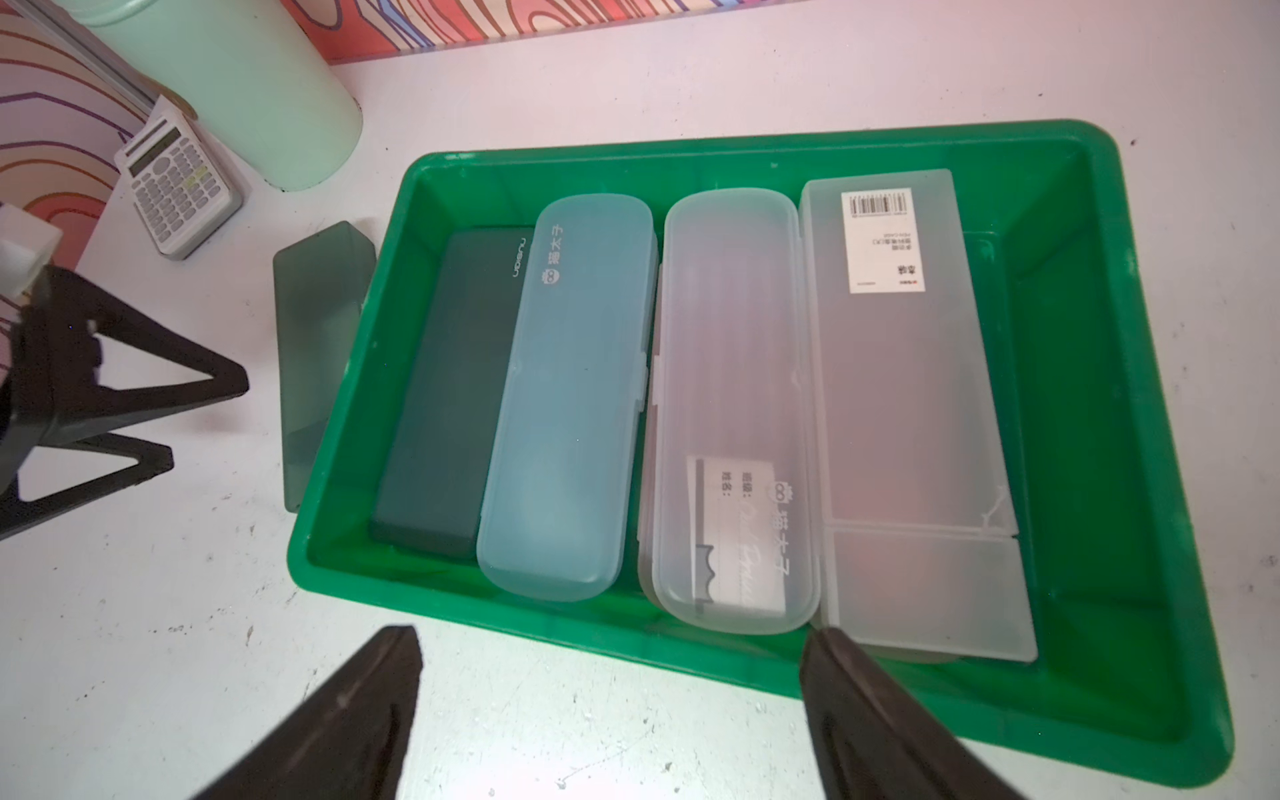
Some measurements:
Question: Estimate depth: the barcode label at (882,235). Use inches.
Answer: About 9.1 inches.

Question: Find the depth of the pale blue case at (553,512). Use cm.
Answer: About 22.9 centimeters.

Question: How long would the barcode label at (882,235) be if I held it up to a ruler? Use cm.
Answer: About 5.6 centimeters.

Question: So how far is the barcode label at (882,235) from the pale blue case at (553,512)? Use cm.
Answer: About 21.5 centimeters.

